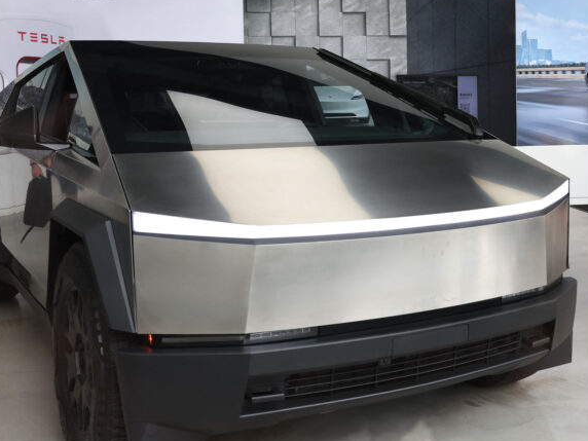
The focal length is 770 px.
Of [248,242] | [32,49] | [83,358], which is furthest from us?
[32,49]

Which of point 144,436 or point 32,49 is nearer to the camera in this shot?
point 144,436

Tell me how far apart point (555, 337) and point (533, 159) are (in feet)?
1.92

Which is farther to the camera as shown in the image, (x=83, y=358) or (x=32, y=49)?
(x=32, y=49)

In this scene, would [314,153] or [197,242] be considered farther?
[314,153]

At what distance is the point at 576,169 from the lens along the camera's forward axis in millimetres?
8224

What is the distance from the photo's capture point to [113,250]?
178 centimetres

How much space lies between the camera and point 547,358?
232cm

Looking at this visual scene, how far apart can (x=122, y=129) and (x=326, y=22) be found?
610cm

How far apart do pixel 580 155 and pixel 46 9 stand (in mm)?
5679

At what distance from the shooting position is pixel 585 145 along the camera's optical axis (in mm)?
8257

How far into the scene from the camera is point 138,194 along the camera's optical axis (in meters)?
1.76

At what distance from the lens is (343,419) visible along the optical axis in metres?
2.40

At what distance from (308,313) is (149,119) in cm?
76

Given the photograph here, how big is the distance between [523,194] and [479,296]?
0.33 meters

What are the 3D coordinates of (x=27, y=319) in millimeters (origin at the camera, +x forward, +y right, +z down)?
(3761, -1307, 484)

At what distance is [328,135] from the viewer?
7.47 feet

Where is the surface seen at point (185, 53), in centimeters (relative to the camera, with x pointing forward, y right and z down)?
(254, -36, -55)

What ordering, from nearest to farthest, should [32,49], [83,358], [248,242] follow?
[248,242] → [83,358] → [32,49]

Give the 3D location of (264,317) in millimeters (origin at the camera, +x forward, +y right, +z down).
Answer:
(1724, -66, 217)

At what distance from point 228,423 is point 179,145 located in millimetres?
741

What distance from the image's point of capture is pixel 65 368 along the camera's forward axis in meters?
2.16

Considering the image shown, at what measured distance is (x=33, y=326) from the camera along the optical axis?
143 inches
